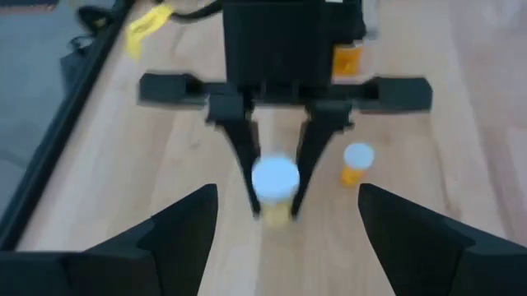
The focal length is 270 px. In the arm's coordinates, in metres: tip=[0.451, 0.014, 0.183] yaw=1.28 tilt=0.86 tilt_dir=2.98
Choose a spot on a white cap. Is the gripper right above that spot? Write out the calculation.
White cap: pixel (275, 169)
Spot straight below the gripper: (302, 256)
Offset right in the picture ≈ -0.009 m
Offset up in the picture ≈ 0.026 m
Picture right, in the arm's axes = (cos(yaw), sin(yaw)) = (cos(1.28), sin(1.28)) = (0.287, 0.958)
Picture up, in the arm's axes = (-sin(yaw), cos(yaw)) = (-0.958, 0.287)
Move = offset right × picture right + offset up × picture up = -0.009 × (0.287, 0.958) + 0.026 × (-0.958, 0.287) = (-0.027, -0.001) m
Target = tip + move = (0.451, 0.014) + (-0.027, -0.001) = (0.424, 0.013) m
Length of the move = √((-0.027)² + (-0.001)²) = 0.027 m
Lined up (within 0.02 m)? 0.027 ≥ 0.02, so no
